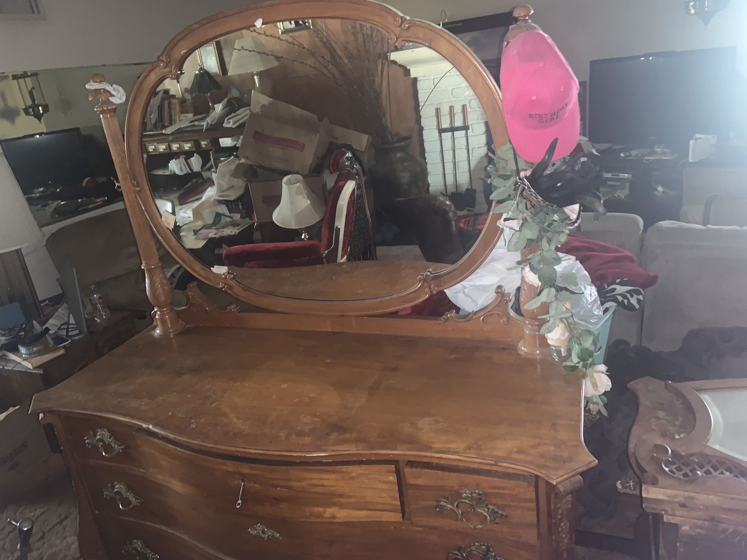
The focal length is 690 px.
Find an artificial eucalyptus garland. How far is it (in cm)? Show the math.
Pixel: (544, 265)
Edge pixels: (501, 149), (604, 413)
Span in pixels = √((604 - 501)² + (413 - 149)²) = 283 px
Physical span ≈ 57.4 cm
Depth = focal length · physical span / span in pixels = 690 · 57.4 / 283 = 140.0 cm
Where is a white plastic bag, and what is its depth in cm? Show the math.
Pixel: (512, 279)
Edge pixels: (447, 288), (597, 294)
Span in pixels = √((597 - 447)² + (294 - 288)²) = 150 px
Physical span ≈ 34.4 cm
Depth = focal length · physical span / span in pixels = 690 · 34.4 / 150 = 158.2 cm
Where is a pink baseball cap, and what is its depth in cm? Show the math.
Pixel: (539, 96)
Edge pixels: (527, 32), (553, 159)
Span in pixels = √((553 - 527)² + (159 - 32)²) = 130 px
Physical span ≈ 24.6 cm
Depth = focal length · physical span / span in pixels = 690 · 24.6 / 130 = 130.6 cm
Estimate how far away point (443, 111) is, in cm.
150.5
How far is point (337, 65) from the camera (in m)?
1.570
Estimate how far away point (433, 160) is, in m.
1.556
